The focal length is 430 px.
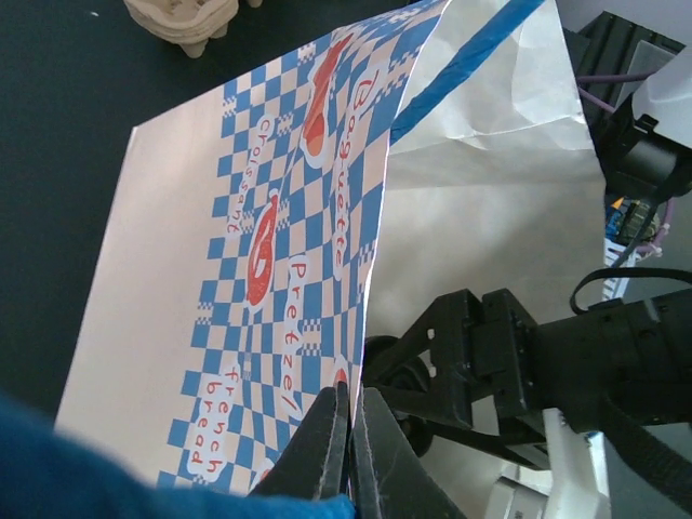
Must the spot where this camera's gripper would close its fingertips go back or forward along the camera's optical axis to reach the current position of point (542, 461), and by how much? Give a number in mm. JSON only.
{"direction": "forward", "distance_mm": 142}

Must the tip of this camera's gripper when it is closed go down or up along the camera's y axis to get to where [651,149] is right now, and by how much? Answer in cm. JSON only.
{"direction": "up", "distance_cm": 12.3}

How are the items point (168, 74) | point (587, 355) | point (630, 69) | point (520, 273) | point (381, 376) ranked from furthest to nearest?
point (630, 69) > point (168, 74) > point (520, 273) > point (381, 376) > point (587, 355)

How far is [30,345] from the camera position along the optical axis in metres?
0.380

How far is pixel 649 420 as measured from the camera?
18.1cm

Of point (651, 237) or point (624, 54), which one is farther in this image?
point (624, 54)

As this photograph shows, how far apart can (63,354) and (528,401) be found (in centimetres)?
39.0

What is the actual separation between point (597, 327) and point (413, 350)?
0.092 m

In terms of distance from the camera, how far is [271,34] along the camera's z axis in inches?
20.64

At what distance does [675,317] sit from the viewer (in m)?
0.183

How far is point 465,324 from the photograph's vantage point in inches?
8.38

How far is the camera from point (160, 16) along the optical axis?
44.0cm

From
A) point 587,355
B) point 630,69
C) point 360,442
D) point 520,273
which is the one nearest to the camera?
point 360,442

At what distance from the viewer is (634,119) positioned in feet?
1.088

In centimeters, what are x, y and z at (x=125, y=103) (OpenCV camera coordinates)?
(-24.9, -17.9, 47.3)

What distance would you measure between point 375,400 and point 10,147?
0.531 metres

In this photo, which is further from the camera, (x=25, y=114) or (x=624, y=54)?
(x=624, y=54)

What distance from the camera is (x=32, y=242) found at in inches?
16.20

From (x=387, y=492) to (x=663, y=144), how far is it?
392mm

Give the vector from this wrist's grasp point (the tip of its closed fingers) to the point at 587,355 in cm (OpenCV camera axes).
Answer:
(11.2, 1.0, 10.1)

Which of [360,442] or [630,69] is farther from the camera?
[630,69]

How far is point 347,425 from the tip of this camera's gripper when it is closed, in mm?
18

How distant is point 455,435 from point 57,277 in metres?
0.384

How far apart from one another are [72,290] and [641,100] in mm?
521

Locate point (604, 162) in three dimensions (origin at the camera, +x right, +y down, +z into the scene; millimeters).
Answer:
(220, -85, 357)

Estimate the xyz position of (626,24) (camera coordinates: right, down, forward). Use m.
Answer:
(0.386, -0.328, 0.577)

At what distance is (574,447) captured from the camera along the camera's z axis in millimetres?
192
